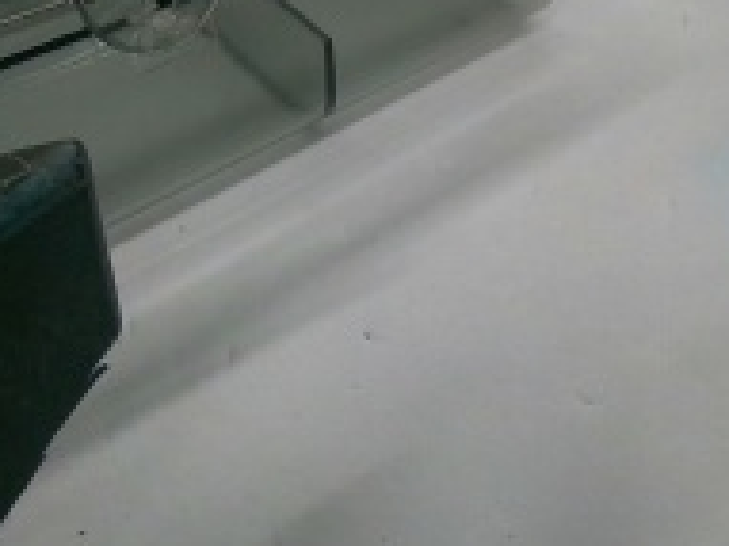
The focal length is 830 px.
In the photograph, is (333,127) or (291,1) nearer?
(291,1)

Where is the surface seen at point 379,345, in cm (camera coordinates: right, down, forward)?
(0.3, 1.2, 13.8)

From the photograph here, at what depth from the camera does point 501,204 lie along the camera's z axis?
156 millimetres

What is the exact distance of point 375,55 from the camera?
161 mm

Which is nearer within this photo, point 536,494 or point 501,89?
point 536,494

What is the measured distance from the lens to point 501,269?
5.77 inches

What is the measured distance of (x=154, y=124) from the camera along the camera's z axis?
138 millimetres

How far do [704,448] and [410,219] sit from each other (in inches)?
2.55

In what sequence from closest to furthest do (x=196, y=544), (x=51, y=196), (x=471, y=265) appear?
(x=51, y=196) < (x=196, y=544) < (x=471, y=265)

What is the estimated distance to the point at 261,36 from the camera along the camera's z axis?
13.7 cm

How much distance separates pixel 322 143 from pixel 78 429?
2.70 inches

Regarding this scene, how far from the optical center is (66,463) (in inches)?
5.07

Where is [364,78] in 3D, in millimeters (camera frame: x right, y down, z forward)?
(0, -39, 164)

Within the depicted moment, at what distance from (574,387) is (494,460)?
0.018m

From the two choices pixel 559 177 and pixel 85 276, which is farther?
pixel 559 177

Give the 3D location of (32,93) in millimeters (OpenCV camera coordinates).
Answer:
(-45, -25, 119)

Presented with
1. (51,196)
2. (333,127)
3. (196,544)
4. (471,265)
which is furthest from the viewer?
(333,127)

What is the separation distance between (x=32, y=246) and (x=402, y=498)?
6.8 cm

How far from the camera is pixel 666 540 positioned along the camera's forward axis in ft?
0.386

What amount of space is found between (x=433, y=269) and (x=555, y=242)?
24 mm

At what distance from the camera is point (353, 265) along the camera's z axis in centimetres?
14.8

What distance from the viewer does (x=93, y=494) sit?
0.412 feet
